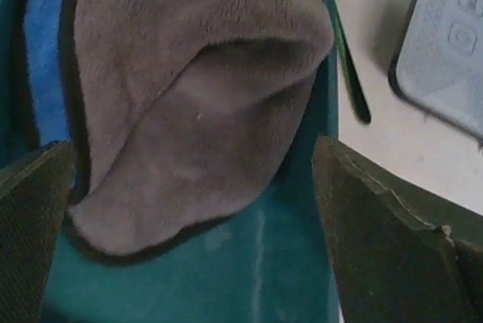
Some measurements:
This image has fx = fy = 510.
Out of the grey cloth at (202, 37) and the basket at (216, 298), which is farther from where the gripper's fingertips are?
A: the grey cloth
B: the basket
B

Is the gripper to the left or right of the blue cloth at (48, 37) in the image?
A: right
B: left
A

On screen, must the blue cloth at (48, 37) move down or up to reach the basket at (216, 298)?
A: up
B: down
B

